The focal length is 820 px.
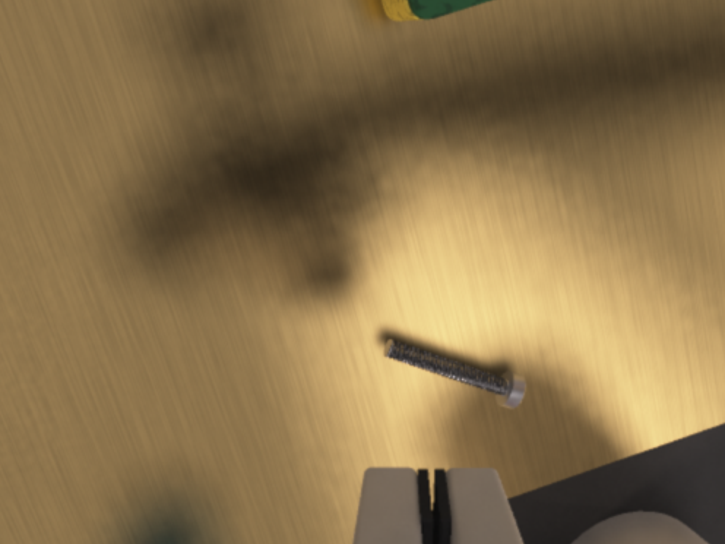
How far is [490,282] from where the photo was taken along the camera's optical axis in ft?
0.708

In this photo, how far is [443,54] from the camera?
0.647ft

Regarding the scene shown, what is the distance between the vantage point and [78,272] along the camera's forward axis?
0.198 meters

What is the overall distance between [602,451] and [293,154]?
0.404 ft

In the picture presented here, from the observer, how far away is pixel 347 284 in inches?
8.25

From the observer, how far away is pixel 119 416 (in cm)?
21.0

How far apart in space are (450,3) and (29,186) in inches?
4.09

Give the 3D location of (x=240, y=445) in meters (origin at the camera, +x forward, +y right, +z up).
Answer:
(0.217, -0.032, -0.045)

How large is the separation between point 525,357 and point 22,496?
13.4cm

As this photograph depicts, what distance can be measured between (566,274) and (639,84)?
53 millimetres

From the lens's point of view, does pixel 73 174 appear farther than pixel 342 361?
No

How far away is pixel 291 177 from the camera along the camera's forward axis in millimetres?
200

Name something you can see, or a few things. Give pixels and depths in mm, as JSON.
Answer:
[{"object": "bolt", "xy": [462, 373], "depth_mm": 214}]

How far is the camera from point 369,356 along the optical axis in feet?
0.709

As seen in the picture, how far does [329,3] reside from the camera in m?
0.190

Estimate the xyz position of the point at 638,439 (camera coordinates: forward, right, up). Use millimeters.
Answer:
(237, 80, -48)
